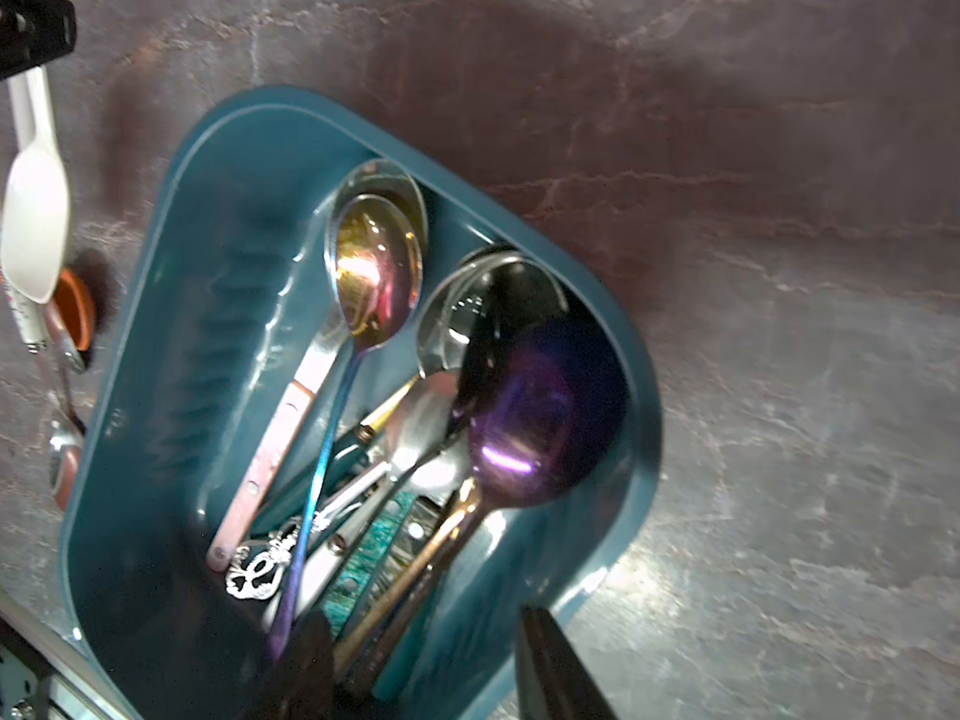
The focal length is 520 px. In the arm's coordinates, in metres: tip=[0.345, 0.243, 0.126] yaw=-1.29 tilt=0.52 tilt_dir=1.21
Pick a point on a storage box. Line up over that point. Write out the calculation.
Storage box: pixel (186, 342)
Where the gripper would land: (518, 495)
Error right in the image ≈ -0.134 m
Error up in the image ≈ 0.032 m
Image right, in the arm's axes = (cos(yaw), sin(yaw)) = (cos(-1.29), sin(-1.29)) = (0.277, -0.961)
Image up, in the arm's axes = (-sin(yaw), cos(yaw)) = (0.961, 0.277)
Move = error right × image right + error up × image up = -0.134 × (0.277, -0.961) + 0.032 × (0.961, 0.277) = (-0.006, 0.138) m
Target = tip + move = (0.345, 0.243) + (-0.006, 0.138) = (0.339, 0.381) m
Length of the move = √((-0.006)² + 0.138²) = 0.138 m
Lined up already (within 0.02 m)? 0.138 ≥ 0.02, so no
